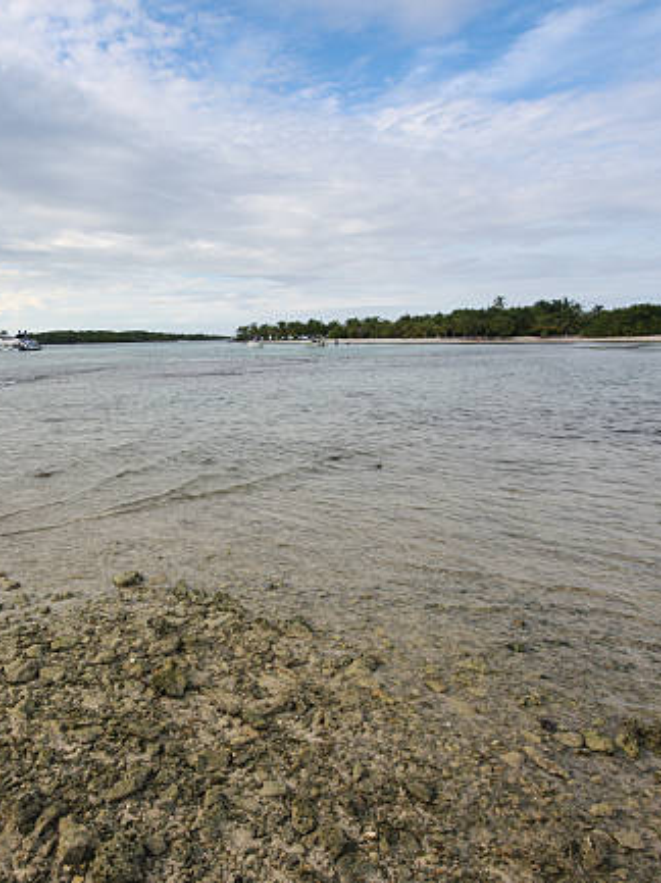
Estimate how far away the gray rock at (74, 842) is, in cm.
378.0
